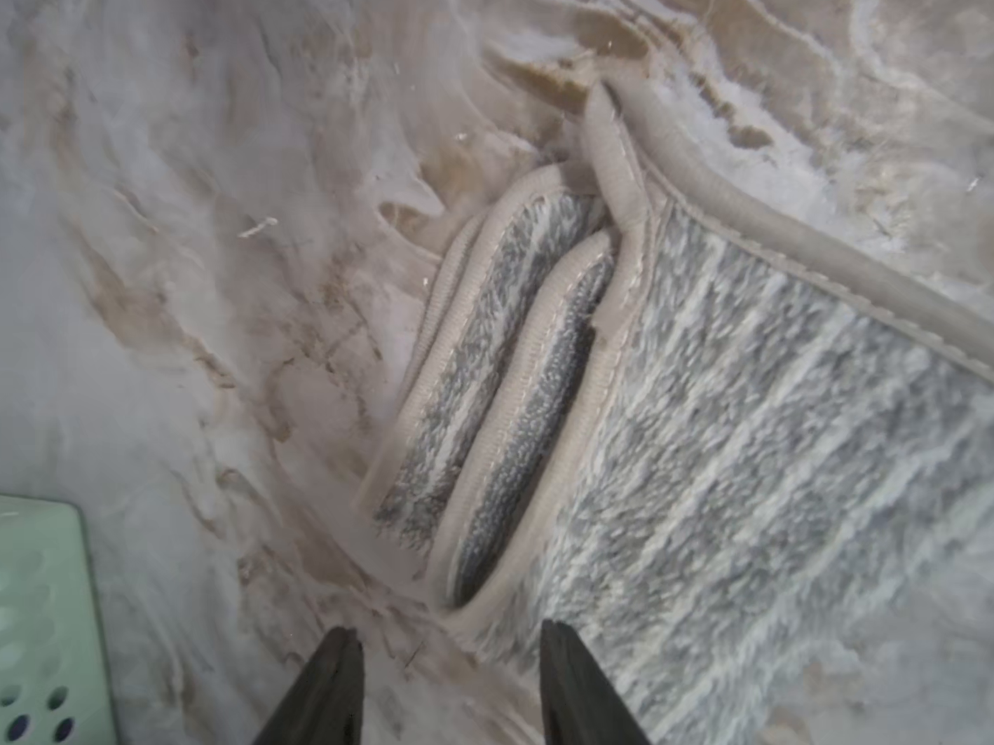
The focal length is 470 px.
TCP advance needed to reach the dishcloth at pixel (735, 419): 3.7 centimetres
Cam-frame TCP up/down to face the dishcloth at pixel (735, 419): up
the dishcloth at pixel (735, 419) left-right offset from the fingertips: right: 6.9 centimetres
